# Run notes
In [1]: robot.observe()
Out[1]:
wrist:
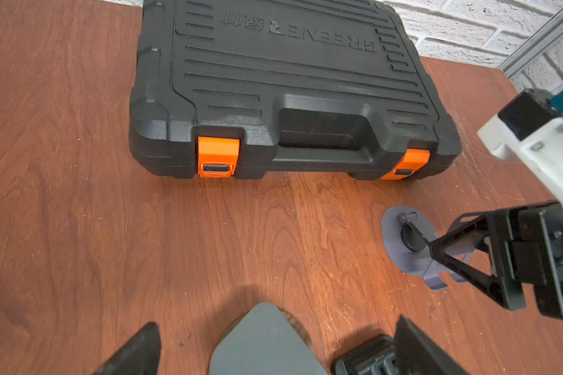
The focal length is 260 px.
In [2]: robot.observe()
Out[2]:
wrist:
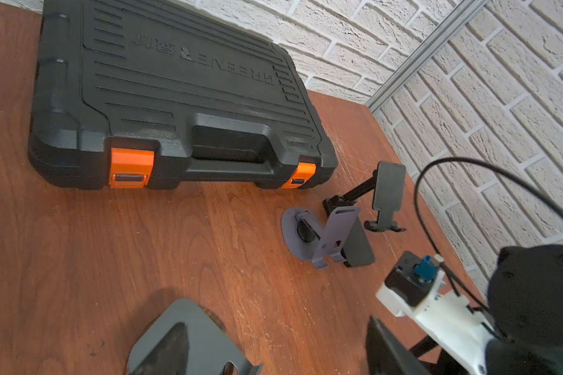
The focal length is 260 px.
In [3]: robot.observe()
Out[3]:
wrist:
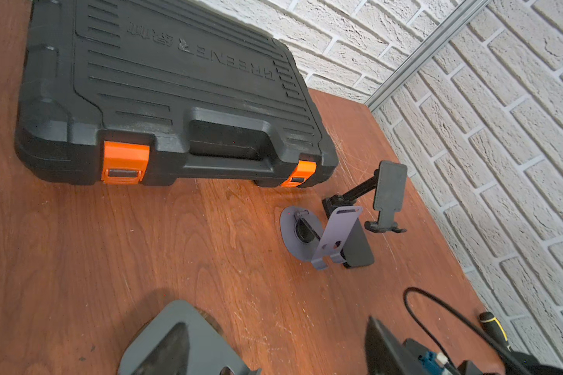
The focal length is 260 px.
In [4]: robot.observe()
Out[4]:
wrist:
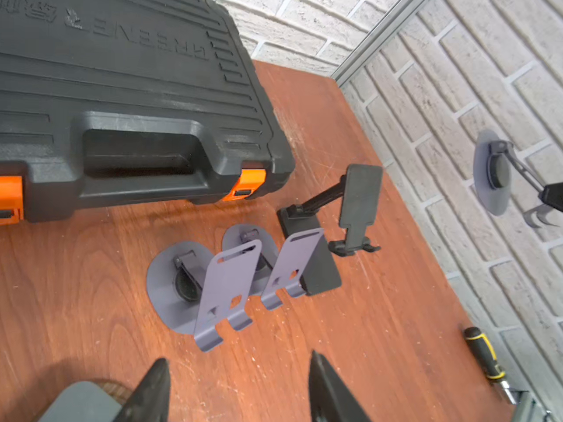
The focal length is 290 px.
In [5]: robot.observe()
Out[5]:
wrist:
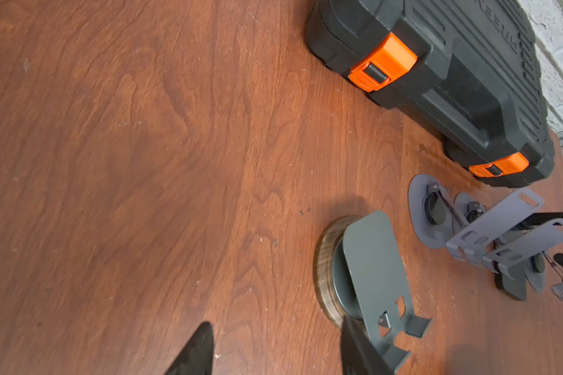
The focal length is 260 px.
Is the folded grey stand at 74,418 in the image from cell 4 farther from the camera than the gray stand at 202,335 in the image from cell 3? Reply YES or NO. NO.
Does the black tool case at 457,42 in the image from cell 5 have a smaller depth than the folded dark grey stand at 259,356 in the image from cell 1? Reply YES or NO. NO.
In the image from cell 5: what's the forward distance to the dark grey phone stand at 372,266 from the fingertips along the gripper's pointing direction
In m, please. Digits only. 0.095
